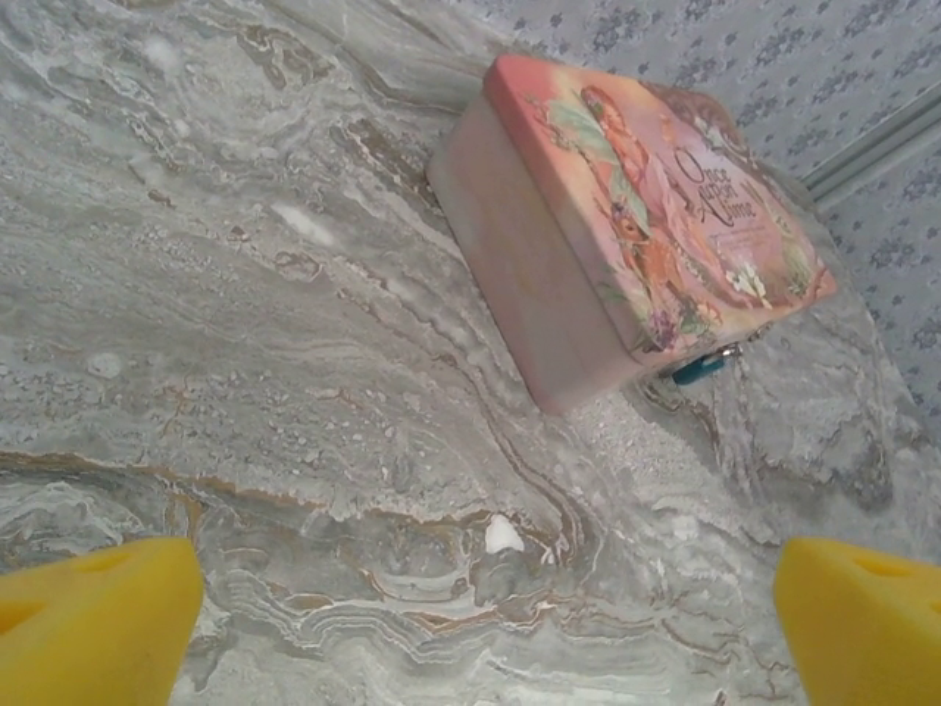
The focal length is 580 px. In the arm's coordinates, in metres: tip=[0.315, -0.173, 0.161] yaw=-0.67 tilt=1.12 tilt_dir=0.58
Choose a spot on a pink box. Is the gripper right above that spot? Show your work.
Pink box: at (647, 206)
Going straight down, the gripper lands at: (255, 651)
Offset right in the picture ≈ 0.138 m
Offset up in the picture ≈ 0.211 m
Picture right, in the arm's axes = (cos(yaw), sin(yaw)) = (cos(-0.67), sin(-0.67)) = (0.784, -0.621)
Picture up, in the arm's axes = (-sin(yaw), cos(yaw)) = (0.621, 0.784)
Move = offset right · picture right + offset up · picture up = 0.138 · (0.784, -0.621) + 0.211 · (0.621, 0.784) = (0.239, 0.080) m
Goal = tip + move = (0.315, -0.173) + (0.239, 0.080) = (0.554, -0.093) m
Distance to move = √(0.239² + 0.080²) = 0.252 m
Lined up (within 0.02 m)? 0.252 ≥ 0.02, so no
